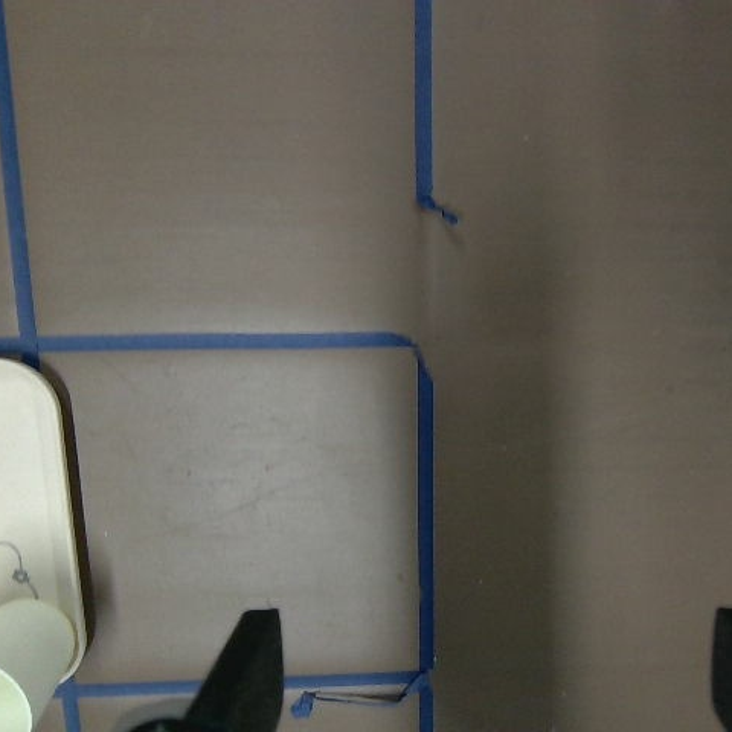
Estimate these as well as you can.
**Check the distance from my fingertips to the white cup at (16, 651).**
It's 36.3 cm.

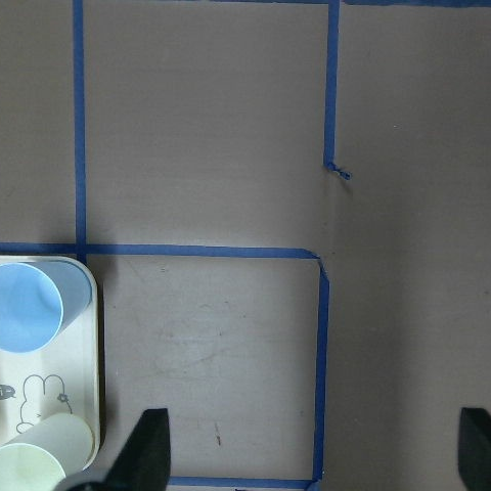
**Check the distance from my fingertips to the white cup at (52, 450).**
It's 34.7 cm.

